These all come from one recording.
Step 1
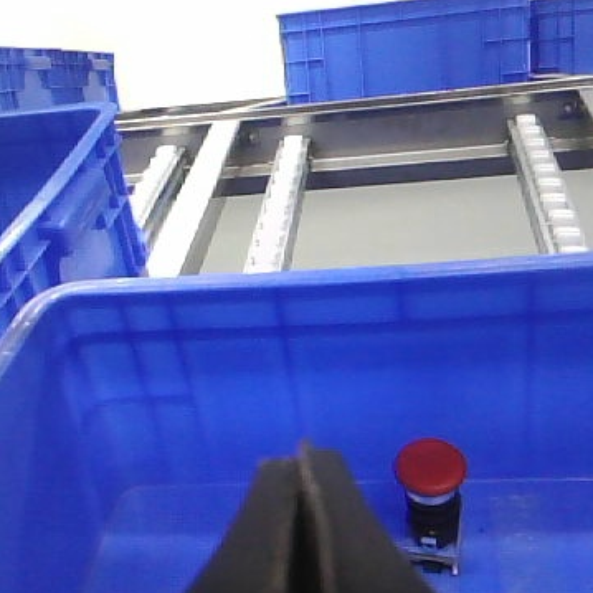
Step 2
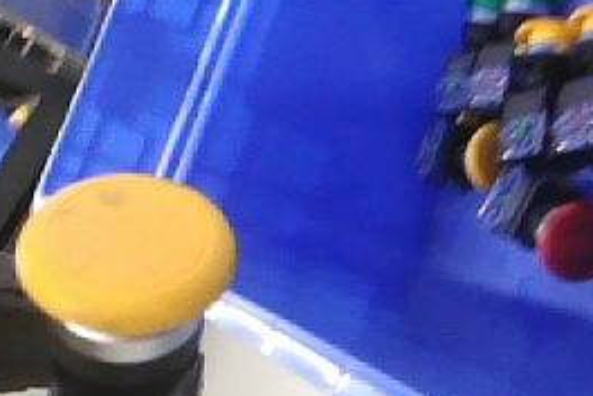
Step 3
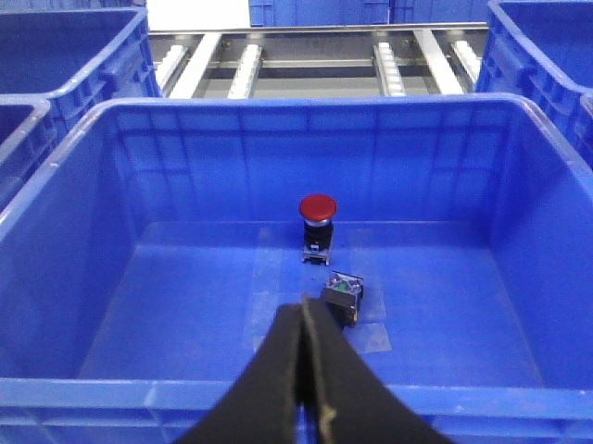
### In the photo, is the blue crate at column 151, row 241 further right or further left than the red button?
Left.

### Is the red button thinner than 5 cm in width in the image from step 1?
Yep.

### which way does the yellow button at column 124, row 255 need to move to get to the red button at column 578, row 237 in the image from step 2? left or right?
Right.

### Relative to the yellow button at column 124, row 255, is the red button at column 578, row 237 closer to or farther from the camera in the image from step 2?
Farther.

